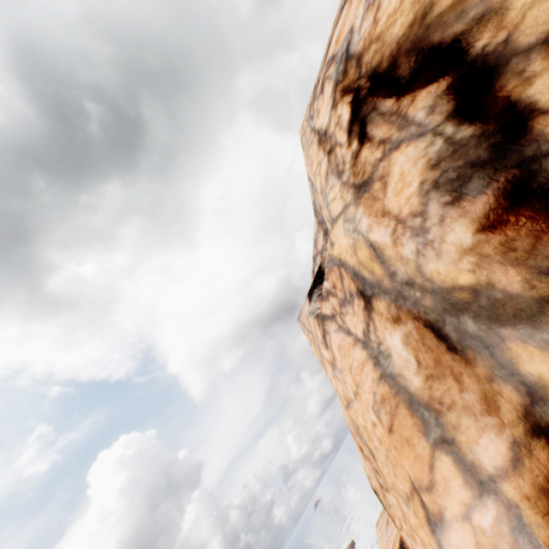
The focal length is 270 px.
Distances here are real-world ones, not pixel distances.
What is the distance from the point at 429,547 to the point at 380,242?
11.6ft

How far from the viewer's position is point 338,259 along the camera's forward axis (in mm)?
3822

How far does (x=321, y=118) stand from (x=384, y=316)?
11.1 ft

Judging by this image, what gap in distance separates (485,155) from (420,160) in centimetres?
51

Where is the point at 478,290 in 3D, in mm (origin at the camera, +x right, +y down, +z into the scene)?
(1495, 116, 2014)

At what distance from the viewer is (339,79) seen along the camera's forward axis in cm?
404

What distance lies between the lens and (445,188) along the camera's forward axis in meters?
2.21

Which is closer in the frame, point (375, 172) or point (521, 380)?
point (521, 380)

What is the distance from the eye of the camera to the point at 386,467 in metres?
3.77

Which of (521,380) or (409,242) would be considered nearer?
(521,380)

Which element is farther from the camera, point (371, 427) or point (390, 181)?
point (371, 427)

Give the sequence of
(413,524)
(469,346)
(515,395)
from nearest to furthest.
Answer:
(515,395) → (469,346) → (413,524)

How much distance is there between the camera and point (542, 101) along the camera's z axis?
192 centimetres

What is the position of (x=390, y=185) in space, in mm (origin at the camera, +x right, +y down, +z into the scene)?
(1164, -889, 2750)

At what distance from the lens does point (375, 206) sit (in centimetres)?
294

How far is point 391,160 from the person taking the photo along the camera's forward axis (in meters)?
2.77

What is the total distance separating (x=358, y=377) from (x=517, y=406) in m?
1.86

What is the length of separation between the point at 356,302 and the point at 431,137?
204 centimetres

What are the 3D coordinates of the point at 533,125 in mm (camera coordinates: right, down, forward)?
(1804, -1035, 1908)

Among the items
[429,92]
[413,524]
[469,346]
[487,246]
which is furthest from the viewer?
[413,524]

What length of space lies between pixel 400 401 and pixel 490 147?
8.42 ft

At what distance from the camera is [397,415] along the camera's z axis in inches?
119

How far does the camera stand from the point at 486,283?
1929mm
